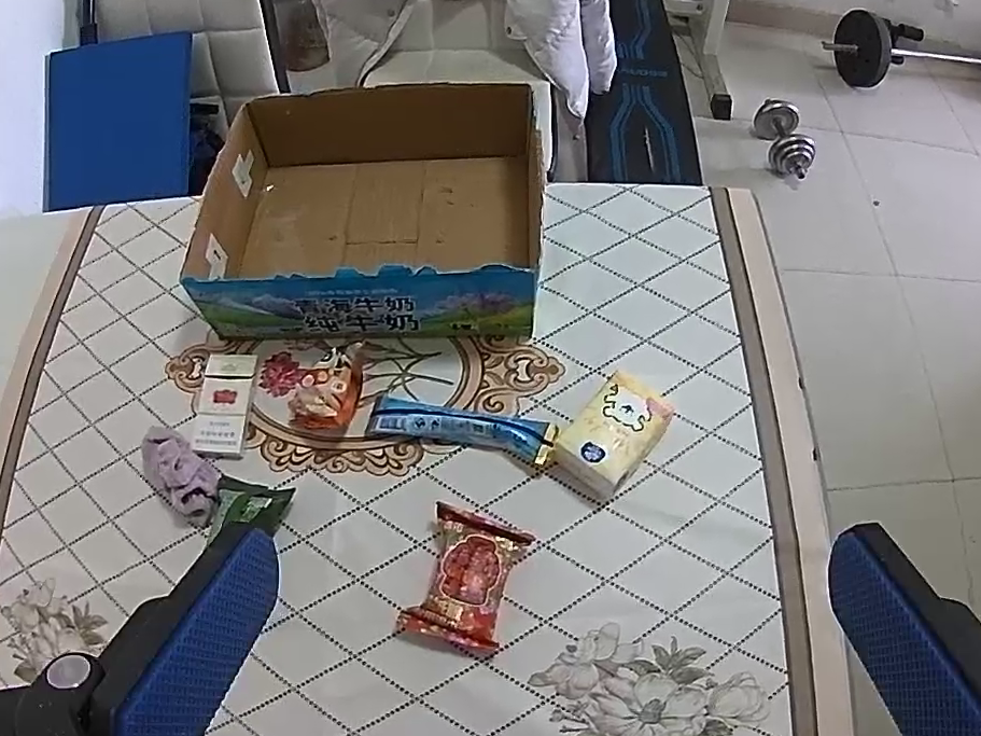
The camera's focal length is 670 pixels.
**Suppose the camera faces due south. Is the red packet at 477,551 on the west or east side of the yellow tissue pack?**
east

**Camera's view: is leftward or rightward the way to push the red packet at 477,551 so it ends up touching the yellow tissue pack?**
rightward

